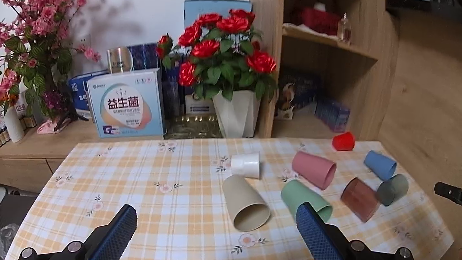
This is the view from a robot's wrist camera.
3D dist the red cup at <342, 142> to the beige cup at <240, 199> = 46.0 centimeters
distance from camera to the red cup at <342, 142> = 56.7 centimeters
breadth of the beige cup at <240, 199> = 6.2 centimeters
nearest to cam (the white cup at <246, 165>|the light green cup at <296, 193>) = the light green cup
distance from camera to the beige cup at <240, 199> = 33.4 centimeters
